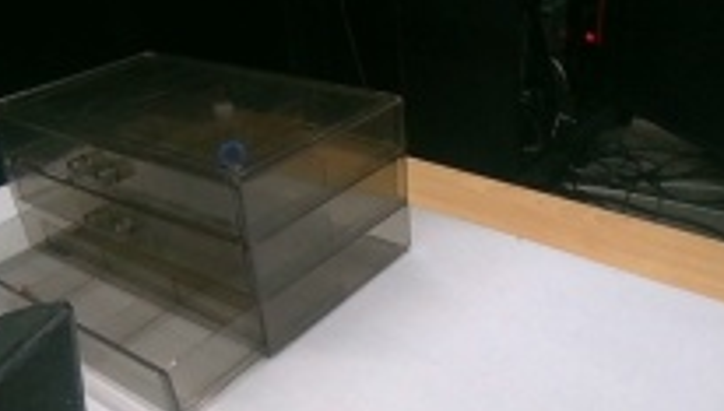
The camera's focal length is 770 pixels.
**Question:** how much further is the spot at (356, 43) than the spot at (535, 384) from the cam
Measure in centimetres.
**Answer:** 134.2 cm.

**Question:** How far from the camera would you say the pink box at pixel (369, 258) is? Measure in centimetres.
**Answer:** Not in this picture.

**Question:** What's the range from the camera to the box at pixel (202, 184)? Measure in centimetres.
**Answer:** 37.6 cm.

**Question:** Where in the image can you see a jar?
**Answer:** Jar not visible.

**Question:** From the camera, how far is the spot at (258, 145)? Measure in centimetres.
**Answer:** 47.8 cm.

